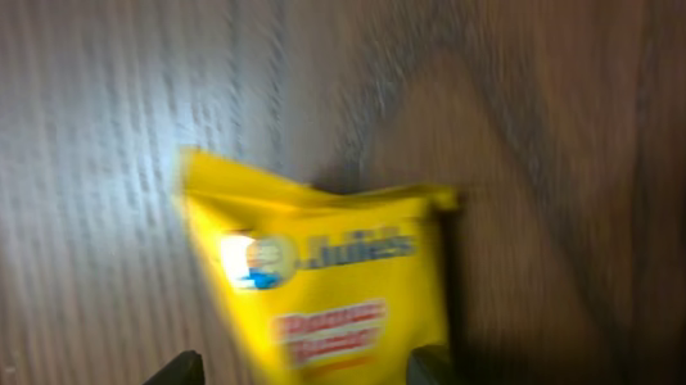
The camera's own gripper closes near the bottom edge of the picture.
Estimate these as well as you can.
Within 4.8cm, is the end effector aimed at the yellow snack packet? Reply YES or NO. YES.
